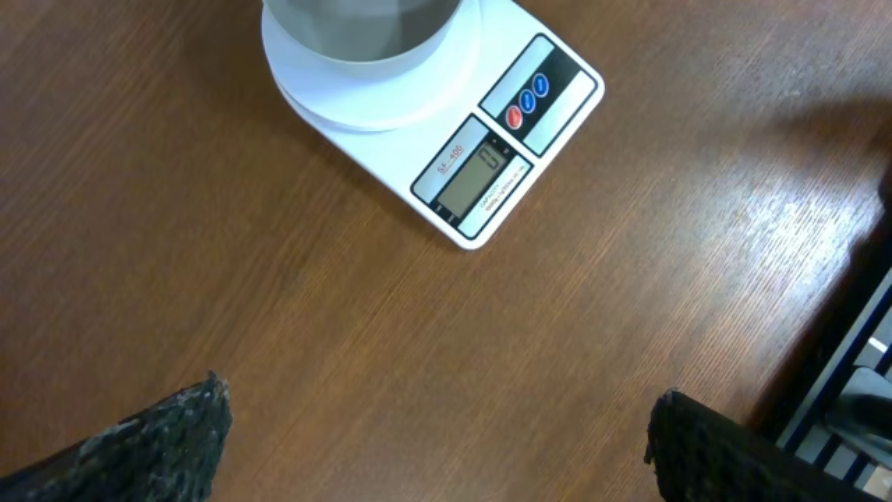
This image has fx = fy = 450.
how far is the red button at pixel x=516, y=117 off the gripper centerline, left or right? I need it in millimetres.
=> Right by 47 mm
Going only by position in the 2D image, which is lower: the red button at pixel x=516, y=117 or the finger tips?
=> The finger tips
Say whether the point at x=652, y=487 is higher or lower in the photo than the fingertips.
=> Lower
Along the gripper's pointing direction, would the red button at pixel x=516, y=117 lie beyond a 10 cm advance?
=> Yes
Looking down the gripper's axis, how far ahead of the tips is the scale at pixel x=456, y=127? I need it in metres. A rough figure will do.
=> 0.24 m
